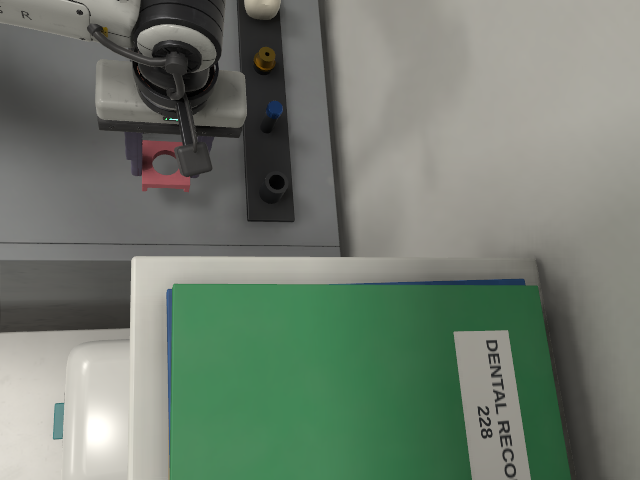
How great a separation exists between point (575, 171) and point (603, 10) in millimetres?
105

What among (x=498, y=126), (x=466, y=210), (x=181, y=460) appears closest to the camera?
(x=181, y=460)

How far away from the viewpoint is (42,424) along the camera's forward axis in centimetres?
85.9

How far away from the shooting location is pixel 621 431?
0.348m

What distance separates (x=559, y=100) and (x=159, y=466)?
35.6cm

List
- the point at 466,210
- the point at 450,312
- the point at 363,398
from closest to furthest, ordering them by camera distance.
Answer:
the point at 363,398 < the point at 450,312 < the point at 466,210

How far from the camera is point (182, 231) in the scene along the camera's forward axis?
73.4 cm

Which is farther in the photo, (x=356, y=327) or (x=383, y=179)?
(x=383, y=179)

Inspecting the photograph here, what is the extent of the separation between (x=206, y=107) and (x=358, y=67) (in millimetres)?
341

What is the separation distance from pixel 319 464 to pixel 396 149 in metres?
0.431

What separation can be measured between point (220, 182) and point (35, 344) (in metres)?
0.414

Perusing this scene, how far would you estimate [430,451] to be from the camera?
0.325 m

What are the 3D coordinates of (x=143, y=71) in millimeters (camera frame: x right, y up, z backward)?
(-138, 131, -438)

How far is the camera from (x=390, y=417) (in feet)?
1.062

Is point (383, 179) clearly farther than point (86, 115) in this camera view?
No

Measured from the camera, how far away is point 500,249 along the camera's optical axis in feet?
1.532

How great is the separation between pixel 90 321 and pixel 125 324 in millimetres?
84

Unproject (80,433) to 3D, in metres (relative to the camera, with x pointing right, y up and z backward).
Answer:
(-0.281, -0.227, -0.661)

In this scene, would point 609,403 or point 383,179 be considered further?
point 383,179

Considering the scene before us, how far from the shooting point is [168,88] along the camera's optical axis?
44.4 cm

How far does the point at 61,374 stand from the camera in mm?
886

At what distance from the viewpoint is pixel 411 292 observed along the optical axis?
351 mm

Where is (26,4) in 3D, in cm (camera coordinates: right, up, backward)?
(-19.1, 15.3, -36.6)
